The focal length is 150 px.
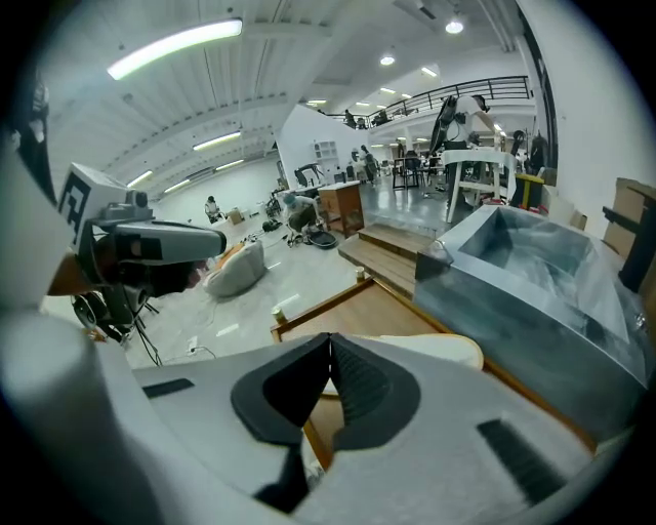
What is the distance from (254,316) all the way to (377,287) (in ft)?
4.322

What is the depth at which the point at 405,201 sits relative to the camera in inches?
95.93

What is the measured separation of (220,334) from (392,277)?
5.305ft

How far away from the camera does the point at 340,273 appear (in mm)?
1614

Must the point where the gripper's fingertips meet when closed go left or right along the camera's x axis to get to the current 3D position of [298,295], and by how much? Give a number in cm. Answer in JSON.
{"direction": "left", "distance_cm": 29.4}

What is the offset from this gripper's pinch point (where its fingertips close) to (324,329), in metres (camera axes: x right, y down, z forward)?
(-0.005, 0.106, 0.208)

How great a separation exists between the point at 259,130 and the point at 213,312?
5013 mm

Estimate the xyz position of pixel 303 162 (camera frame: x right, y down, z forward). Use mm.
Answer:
(-849, -3055, 4522)

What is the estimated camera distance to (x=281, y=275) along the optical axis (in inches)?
72.17

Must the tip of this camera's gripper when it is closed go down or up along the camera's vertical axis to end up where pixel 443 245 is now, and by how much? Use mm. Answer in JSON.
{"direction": "up", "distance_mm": 72}

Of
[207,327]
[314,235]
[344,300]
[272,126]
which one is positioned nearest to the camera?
[344,300]

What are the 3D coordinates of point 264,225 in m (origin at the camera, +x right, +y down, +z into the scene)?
(-1.671, -0.804, 3.739)

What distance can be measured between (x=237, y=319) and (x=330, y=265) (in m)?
1.151

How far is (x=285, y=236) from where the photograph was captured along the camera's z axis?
3056 millimetres

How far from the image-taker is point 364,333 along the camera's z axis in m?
0.288

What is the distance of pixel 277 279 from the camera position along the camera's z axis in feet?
5.803

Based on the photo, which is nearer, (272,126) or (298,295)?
(298,295)

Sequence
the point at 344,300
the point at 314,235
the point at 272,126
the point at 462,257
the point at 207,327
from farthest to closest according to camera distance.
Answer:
the point at 272,126 → the point at 314,235 → the point at 207,327 → the point at 344,300 → the point at 462,257

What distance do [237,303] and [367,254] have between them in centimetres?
152.6

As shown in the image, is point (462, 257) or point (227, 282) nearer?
point (462, 257)

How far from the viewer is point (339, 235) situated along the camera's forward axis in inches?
98.25

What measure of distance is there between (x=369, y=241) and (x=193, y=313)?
2.377 metres

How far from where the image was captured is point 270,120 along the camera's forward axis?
326.3 cm

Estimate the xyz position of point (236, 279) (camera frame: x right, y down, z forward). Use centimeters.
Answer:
(-104.1, 25.7, 154.5)

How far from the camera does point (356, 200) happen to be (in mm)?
2154

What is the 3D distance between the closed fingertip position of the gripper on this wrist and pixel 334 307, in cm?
27.0

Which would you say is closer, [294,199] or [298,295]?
[298,295]
